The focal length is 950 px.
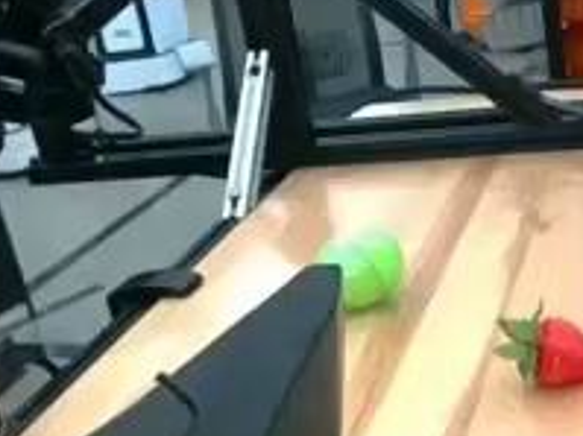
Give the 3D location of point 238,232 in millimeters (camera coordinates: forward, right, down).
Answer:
(721, -38, 10)

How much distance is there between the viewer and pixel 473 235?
0.626 m

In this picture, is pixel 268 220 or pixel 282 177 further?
pixel 282 177

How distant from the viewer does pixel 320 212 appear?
0.727 meters

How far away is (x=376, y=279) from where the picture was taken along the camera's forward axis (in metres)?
0.544

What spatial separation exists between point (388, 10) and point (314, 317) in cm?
68.8

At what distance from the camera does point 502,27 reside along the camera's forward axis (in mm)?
2970

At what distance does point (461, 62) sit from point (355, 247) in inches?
10.23

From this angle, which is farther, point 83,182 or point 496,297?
point 83,182

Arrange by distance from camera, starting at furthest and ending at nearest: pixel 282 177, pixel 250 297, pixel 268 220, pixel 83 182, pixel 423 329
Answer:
pixel 83 182 > pixel 282 177 > pixel 268 220 > pixel 250 297 > pixel 423 329

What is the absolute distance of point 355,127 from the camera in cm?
85.2

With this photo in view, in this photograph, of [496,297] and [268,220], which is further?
[268,220]

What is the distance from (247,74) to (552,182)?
271 millimetres

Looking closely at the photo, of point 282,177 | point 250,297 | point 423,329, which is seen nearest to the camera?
point 423,329

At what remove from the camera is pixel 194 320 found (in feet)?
1.951

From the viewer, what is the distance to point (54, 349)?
59.2 cm

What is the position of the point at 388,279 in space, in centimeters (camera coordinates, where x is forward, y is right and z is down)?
(54.7, 5.7, 3.5)

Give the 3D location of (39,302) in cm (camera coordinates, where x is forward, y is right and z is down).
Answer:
(312.5, -78.9, 26.3)

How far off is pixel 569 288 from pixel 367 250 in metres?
0.117

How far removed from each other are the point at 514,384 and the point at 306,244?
24.9cm

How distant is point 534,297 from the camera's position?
1.738ft

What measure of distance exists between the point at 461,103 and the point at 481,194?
0.199 m

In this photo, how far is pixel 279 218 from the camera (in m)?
0.738
